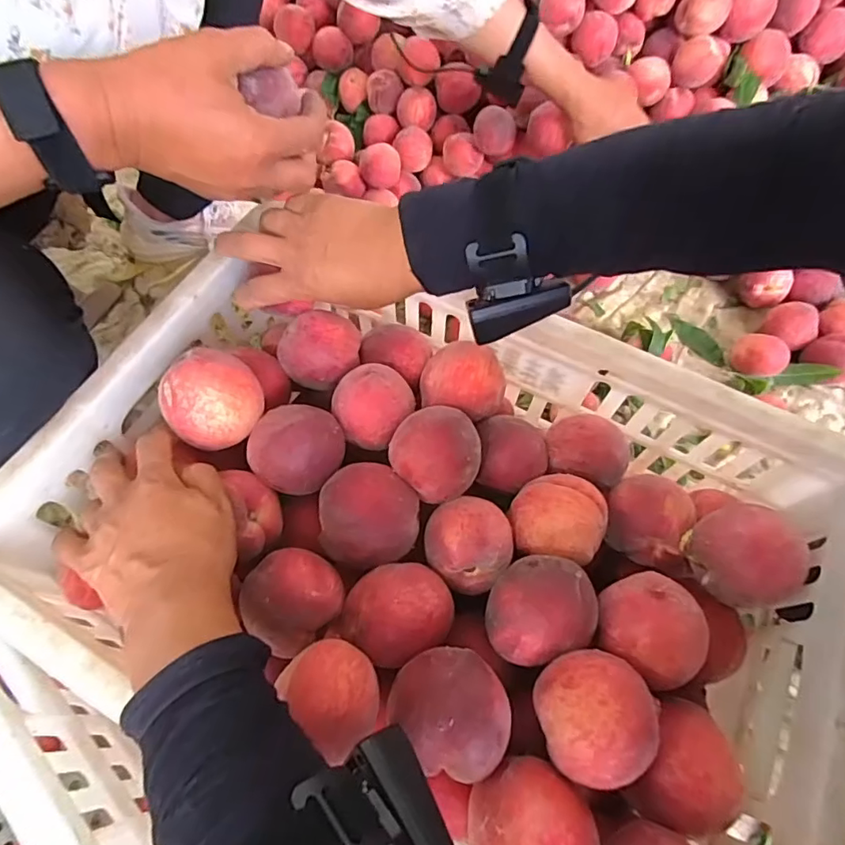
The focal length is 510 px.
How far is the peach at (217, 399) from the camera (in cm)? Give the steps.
Edges: (157, 399), (264, 399)
True size ≈ 7.7 cm
Size in the image = 264 - 157 = 107 px
Depth = focal length × true size / size in the image = 510 × 7.7 / 107 = 36.7 cm
